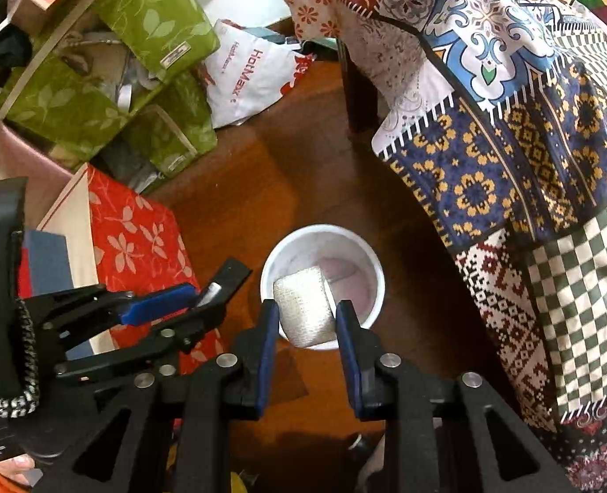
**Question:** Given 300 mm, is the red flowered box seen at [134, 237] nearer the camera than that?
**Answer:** No

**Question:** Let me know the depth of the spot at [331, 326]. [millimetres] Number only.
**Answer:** 120

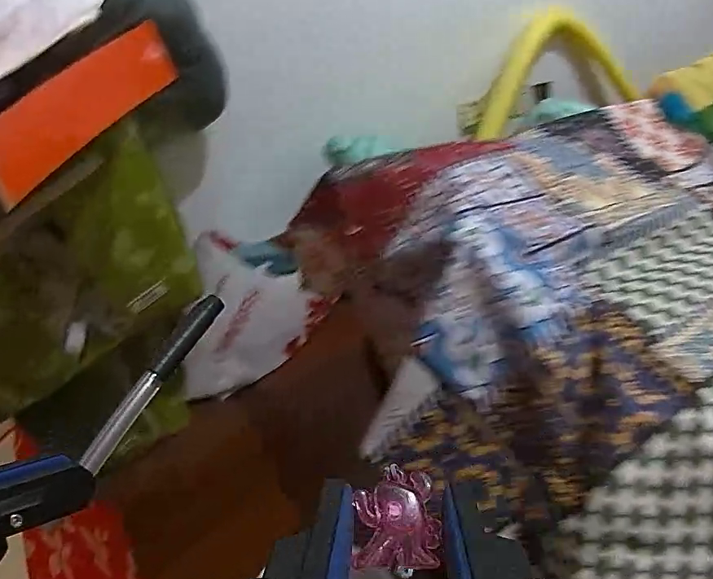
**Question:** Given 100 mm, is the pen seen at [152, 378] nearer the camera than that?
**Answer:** No

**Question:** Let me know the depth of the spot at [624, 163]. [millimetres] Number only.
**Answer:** 555

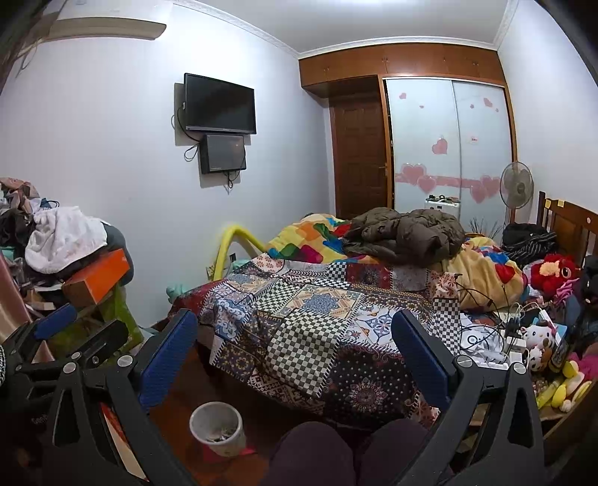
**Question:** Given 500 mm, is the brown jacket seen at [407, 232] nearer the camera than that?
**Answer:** No

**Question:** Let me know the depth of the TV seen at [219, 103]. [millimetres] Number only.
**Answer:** 1392

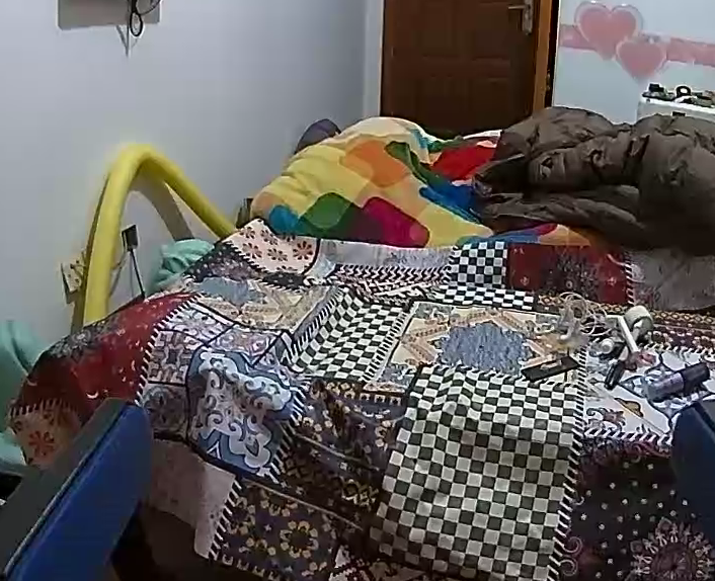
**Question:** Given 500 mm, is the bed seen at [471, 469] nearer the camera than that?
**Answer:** No

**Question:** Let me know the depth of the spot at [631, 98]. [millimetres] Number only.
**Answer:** 2344

